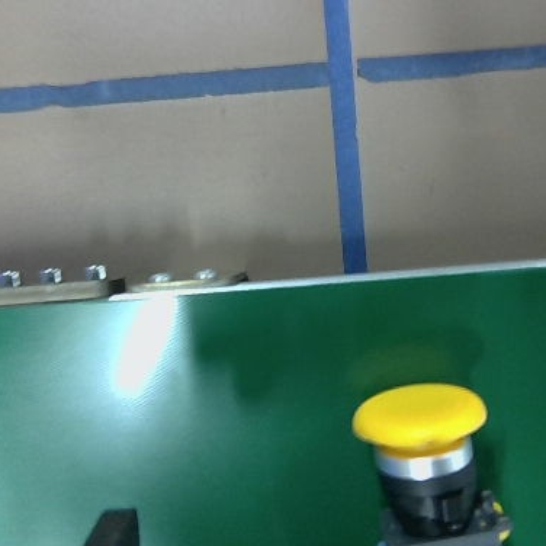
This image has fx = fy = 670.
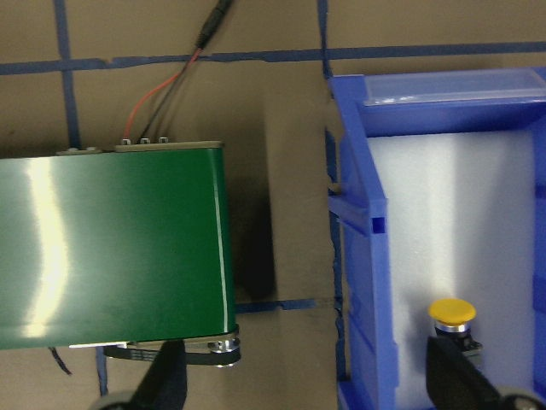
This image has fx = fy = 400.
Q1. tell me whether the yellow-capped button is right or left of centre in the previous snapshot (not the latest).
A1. Right.

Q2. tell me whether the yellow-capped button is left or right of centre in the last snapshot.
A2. Right.

